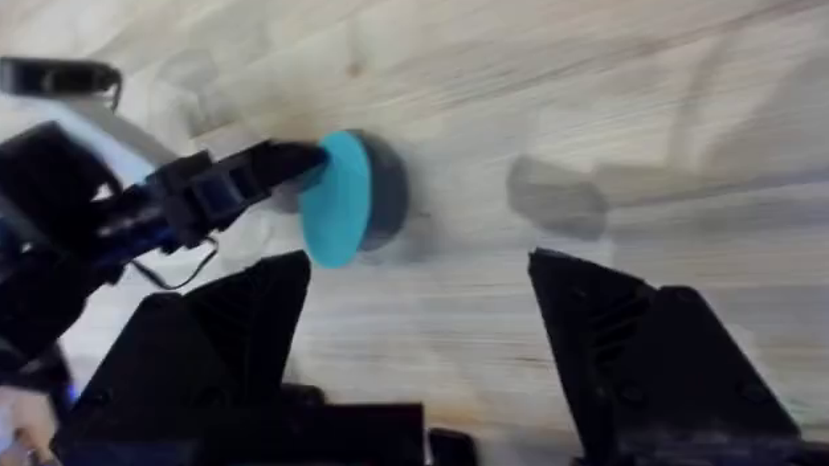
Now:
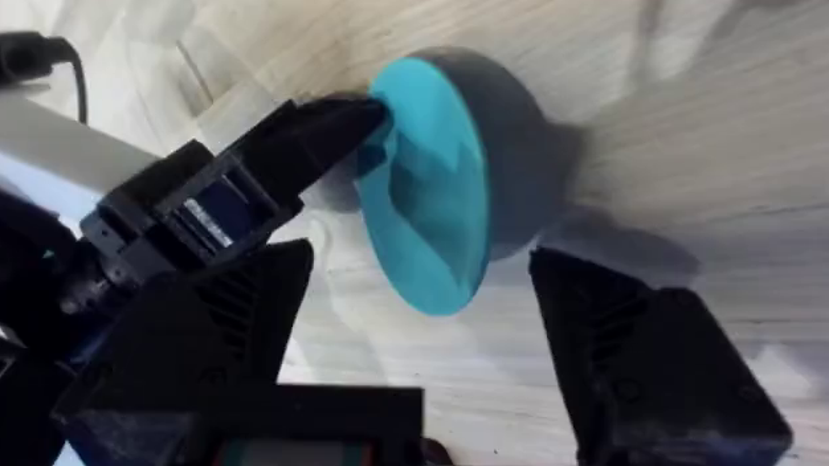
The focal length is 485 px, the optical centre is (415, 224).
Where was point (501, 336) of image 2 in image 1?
[369, 302]
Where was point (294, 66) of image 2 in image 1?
[276, 121]
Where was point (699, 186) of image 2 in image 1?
[466, 215]
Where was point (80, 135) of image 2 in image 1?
[138, 132]
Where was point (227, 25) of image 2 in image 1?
[237, 89]
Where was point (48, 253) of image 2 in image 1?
[99, 196]
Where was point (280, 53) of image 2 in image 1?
[268, 112]
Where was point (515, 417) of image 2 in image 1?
[371, 364]
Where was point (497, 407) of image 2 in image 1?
[360, 357]
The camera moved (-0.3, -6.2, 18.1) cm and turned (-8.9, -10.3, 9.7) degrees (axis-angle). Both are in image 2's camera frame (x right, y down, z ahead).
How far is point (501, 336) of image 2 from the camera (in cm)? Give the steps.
Same point in image 1: (369, 302)
Lens distortion: small
Without the rotation = (369, 302) rotated by (8.9, 10.3, -9.7) degrees = (464, 225)
Parallax in y = 225 - 336 = -111 px
Pixels from centre = 225 - 224 = 1 px
Depth = (focal length * move down - pixels from centre * move ahead) / parallax = (485 * (-6.2) - 1 * 18.1) / (-111) = (-3007 - 18.1) / (-111) = -3025.1 / (-111) = 27.3 cm
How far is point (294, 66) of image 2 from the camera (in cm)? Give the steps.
Same point in image 1: (276, 121)
Lens distortion: small
Without the rotation = (276, 121) rotated by (8.9, 10.3, -9.7) degrees = (341, 63)
Parallax in x = 341 - 294 = 47 px
Pixels from centre = 341 - 415 = -74 px
Depth = (focal length * move right - pixels from centre * move ahead) / parallax = (485 * (-0.3) - (-74) * 18.1) / 47 = (-145.5 - (-1339.4)) / 47 = 1193.9 / 47 = 25.4 cm
